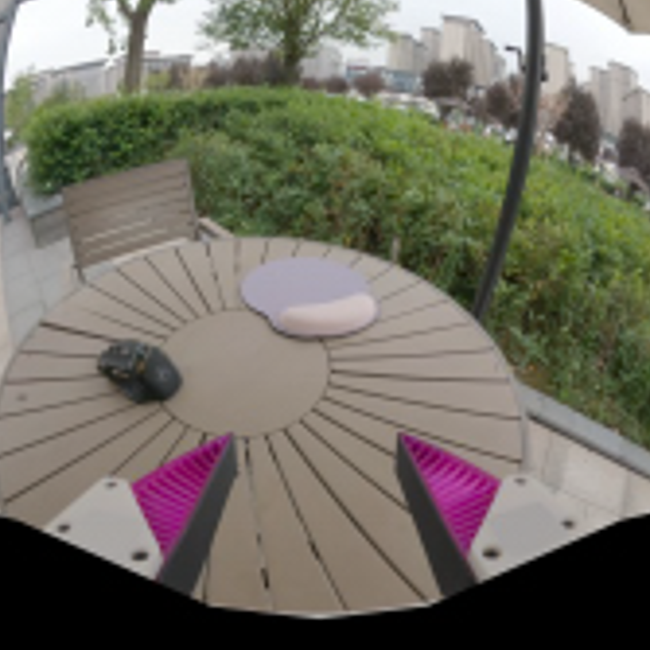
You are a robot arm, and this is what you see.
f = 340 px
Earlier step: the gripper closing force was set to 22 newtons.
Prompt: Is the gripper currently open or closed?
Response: It is open.

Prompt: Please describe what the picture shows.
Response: A gripper with magenta-lined fingers is positioned over a round slatted outdoor table holding a black computer mouse and a purple mouse pad with a pale wrist rest, with a chair, a green hedge and tall buildings beyond.

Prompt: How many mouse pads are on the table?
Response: There is one mouse pad on the table.

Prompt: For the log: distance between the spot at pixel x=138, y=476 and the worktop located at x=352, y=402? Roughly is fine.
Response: The Euclidean distance from the spot at pixel x=138, y=476 to the worktop located at x=352, y=402 measures 0.27 m.

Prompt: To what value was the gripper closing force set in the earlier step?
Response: 22 newtons

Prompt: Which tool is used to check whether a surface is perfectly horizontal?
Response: A spirit level

